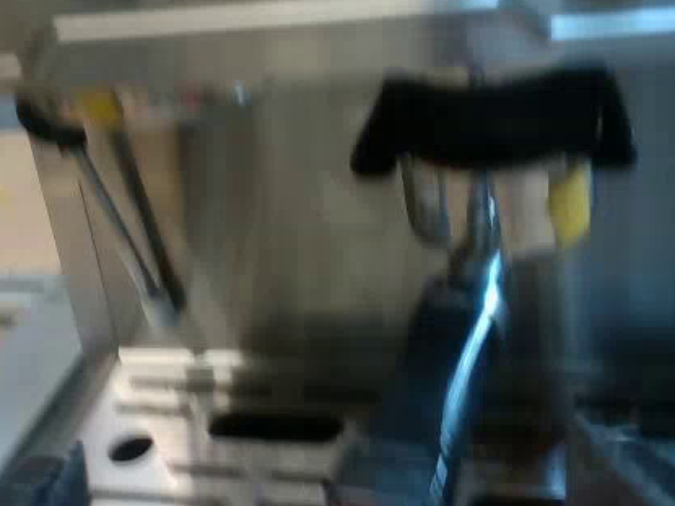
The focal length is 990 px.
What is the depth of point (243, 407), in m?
0.416
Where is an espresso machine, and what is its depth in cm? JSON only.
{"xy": [283, 2], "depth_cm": 21.9}
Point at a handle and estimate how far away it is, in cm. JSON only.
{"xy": [566, 111], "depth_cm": 26.8}
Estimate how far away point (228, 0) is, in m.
0.223
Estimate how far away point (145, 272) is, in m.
0.426
